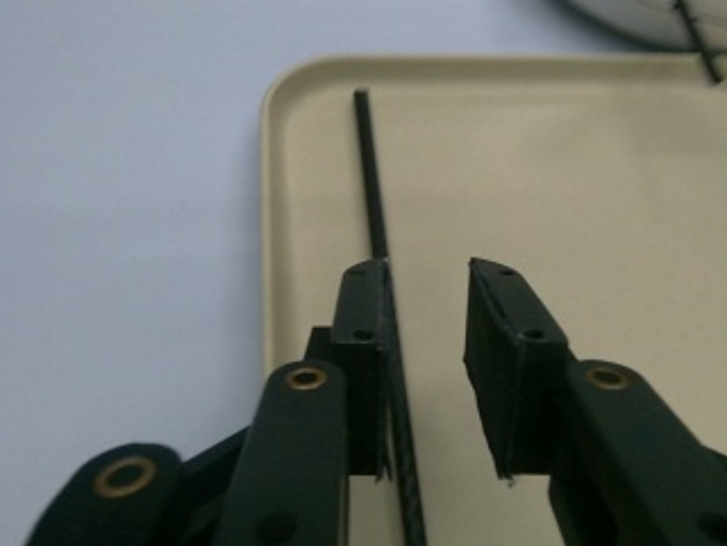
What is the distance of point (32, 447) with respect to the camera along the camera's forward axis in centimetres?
12.1

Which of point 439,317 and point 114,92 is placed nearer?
point 439,317

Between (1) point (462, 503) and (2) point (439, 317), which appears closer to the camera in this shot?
(1) point (462, 503)

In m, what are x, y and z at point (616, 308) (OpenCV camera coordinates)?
(0.080, 0.011, 0.153)

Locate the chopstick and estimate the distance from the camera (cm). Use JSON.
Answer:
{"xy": [373, 192], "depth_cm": 17.1}

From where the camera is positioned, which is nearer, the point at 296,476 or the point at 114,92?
the point at 296,476

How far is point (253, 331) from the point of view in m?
0.143

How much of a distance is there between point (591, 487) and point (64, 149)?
19.4 cm

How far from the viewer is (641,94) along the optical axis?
0.720 feet

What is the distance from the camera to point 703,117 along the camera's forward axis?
0.702 ft

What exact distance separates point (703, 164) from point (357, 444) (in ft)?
0.644

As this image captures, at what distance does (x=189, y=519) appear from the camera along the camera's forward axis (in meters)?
0.060

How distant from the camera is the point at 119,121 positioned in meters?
0.189

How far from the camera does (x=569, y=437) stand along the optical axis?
6.9cm

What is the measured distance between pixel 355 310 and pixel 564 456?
1.54 inches

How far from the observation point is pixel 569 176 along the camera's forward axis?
0.186 m

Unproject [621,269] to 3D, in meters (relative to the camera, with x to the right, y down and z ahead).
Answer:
(0.086, -0.001, 0.162)

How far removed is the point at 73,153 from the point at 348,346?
15.4 centimetres
